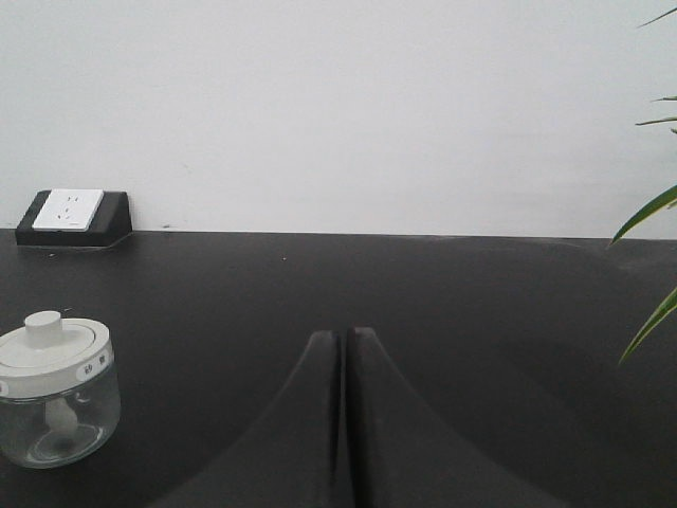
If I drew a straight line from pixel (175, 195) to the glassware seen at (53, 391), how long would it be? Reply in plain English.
They're about 22.5 inches apart.
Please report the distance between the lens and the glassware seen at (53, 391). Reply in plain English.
It's roughly 13.5 inches from the lens.
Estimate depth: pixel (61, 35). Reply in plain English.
31.7 inches or so.
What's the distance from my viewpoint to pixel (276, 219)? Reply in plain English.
Its depth is about 34.8 inches.
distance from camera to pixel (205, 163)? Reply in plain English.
Roughly 33.9 inches from the viewpoint.
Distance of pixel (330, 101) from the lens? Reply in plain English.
32.1 inches from the camera.
